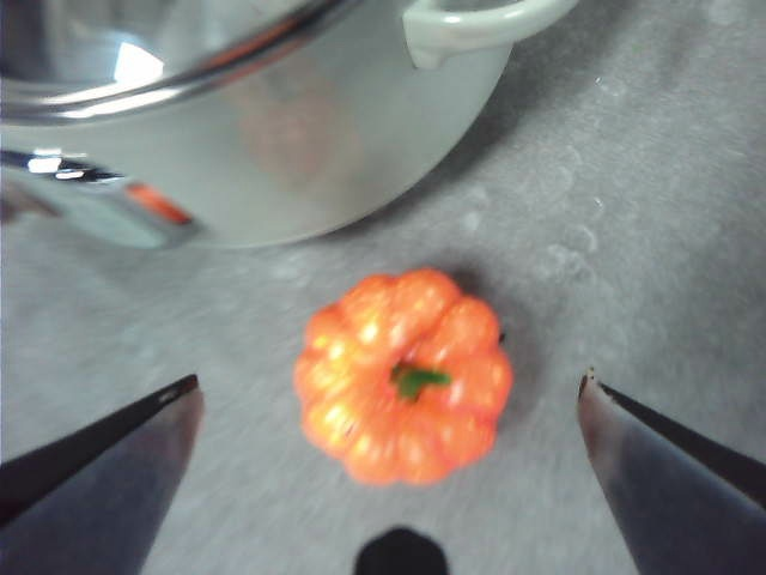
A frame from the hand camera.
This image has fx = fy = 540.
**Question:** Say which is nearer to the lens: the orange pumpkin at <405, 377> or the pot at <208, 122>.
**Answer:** the pot

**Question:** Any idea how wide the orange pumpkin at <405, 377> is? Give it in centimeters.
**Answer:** I'd put it at 8.0 centimeters.

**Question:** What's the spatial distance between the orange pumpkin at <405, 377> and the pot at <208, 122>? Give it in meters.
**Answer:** Roughly 0.104 meters.

